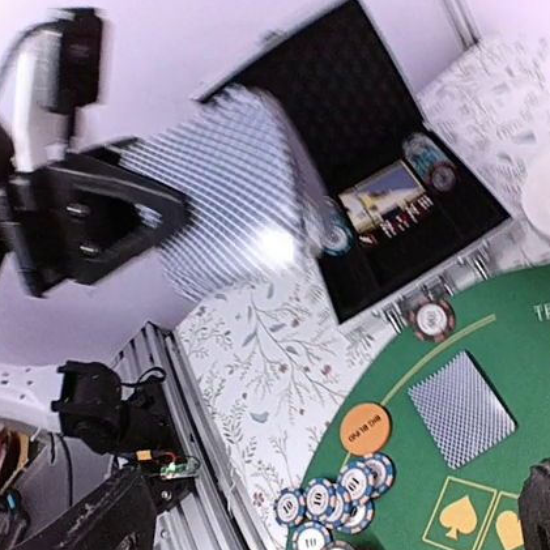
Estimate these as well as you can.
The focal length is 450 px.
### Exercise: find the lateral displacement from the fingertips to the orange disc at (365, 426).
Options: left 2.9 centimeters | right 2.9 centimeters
right 2.9 centimeters

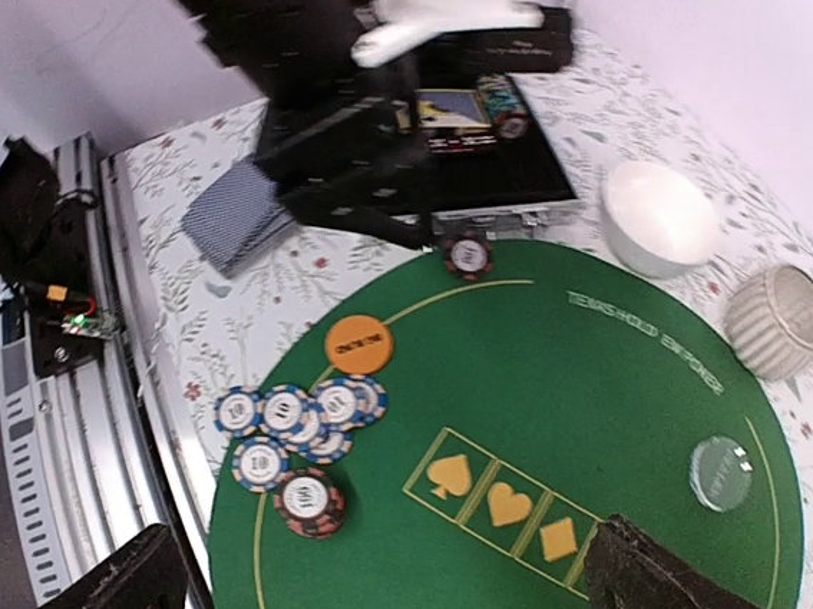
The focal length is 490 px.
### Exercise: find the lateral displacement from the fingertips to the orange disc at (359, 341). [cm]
Left 1.6 centimeters

